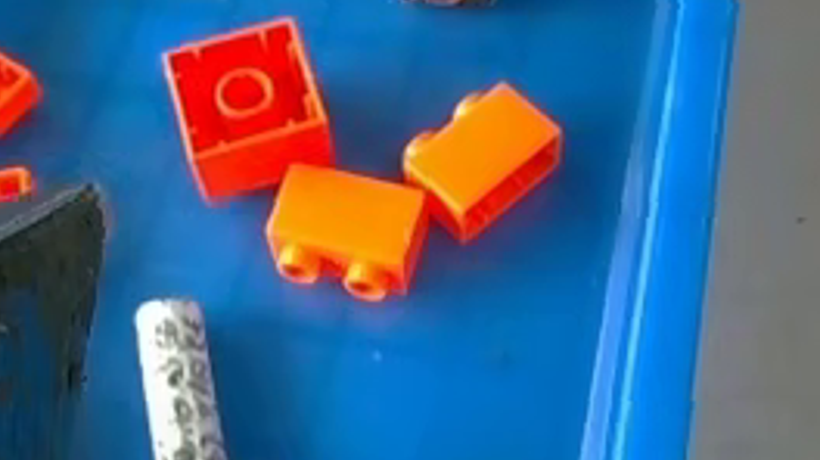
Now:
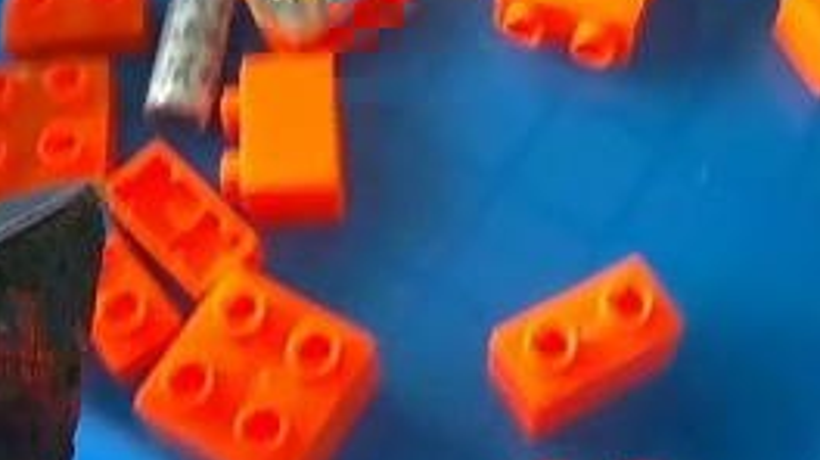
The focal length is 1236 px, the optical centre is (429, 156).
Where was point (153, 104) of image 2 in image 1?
out of view
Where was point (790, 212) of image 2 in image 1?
[457, 381]
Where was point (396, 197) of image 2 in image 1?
out of view
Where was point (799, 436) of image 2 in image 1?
out of view
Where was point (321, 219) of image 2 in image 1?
out of view
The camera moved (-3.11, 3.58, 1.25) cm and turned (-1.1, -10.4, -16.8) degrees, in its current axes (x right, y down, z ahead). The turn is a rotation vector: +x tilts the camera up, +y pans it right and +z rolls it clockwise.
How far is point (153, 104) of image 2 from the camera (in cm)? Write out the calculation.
Same point in image 1: out of view, so can't triangulate
Estimated depth ≈ 23.7 cm
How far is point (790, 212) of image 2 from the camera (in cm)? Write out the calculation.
Same point in image 1: (457, 381)
Lens distortion: small
Corrected for the turn = (457, 381) rotated by (1.1, 10.4, 16.8) degrees = (617, 392)
Disparity in y = 392 - 212 = 180 px
Pixels from centre = 392 - 156 = 236 px
Depth = (focal length * move down - pixels from centre * move ahead) / disparity = (1236 * 3.58 - 236 * 1.25) / 180 = (4424.88 - 295) / 180 = 4129.88 / 180 = 22.9 cm
